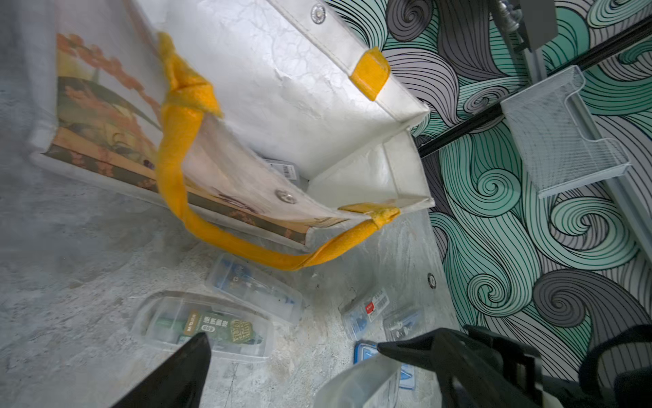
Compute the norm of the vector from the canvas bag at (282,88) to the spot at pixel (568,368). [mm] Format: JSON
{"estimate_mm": 846}

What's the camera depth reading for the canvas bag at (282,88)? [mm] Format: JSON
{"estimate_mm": 243}

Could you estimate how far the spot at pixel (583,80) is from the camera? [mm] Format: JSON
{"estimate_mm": 544}

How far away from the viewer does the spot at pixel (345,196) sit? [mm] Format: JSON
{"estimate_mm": 295}

